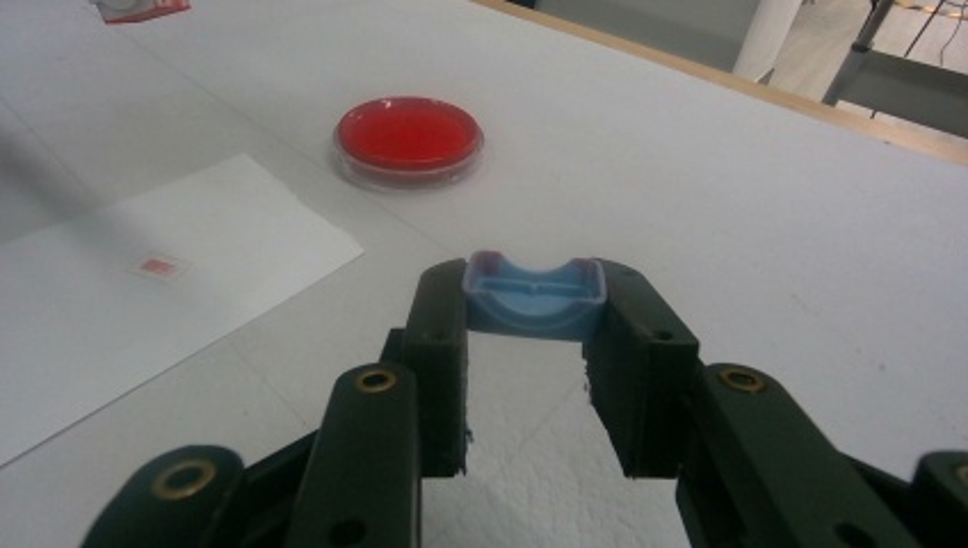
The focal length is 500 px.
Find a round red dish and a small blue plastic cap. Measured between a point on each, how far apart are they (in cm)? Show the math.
Round red dish: at (407, 138), depth ≈ 26.2 cm
Small blue plastic cap: at (526, 302), depth ≈ 8.2 cm
Gap in the image plane ≈ 8.9 cm
Depth gap = 26.2 - 8.2 = 18.0 cm
Distance = √(gap in the image plane² + depth gap²) = √(8.9² + 18.0²) = 20.1 cm
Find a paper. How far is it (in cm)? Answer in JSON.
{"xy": [135, 281], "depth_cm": 19.0}
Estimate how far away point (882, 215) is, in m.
0.265
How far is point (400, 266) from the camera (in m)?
0.209
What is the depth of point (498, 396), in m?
0.167
